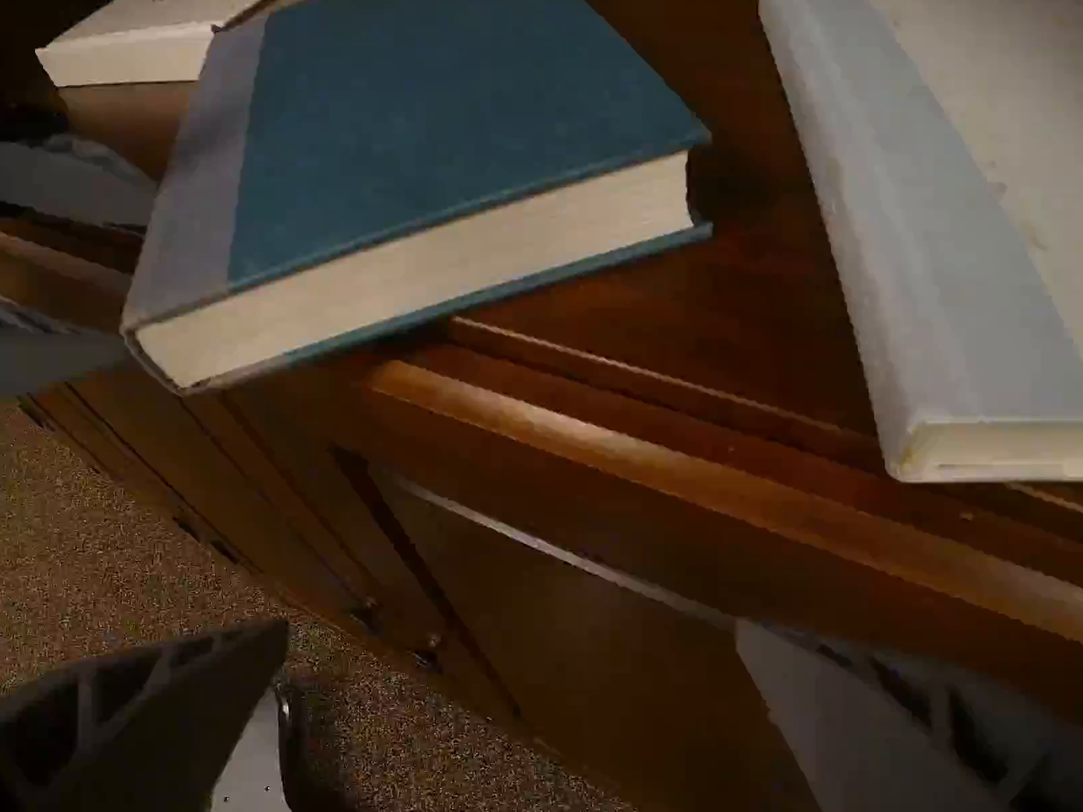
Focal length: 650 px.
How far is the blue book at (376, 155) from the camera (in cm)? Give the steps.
Real size ≈ 15.8 cm
Endpoints: (150, 225), (653, 70)
Size in pixels = sqrt((653 - 150)^2 + (225 - 70)^2) = 526 px
Depth = focal length * real size / size in pixels = 650 * 15.8 / 526 = 19.5 cm
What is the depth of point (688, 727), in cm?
32.3
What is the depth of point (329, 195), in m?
0.18
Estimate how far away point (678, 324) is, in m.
0.17
